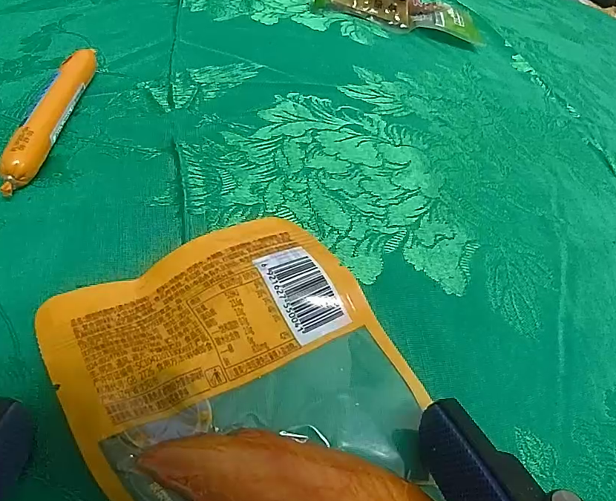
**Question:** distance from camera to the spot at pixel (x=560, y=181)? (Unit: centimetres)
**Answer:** 20.2 centimeters

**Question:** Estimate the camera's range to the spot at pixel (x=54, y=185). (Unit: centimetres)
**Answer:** 15.1 centimeters

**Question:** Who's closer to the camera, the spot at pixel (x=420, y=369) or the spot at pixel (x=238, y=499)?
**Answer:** The spot at pixel (x=238, y=499)

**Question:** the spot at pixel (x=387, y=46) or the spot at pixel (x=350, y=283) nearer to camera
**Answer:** The spot at pixel (x=350, y=283)

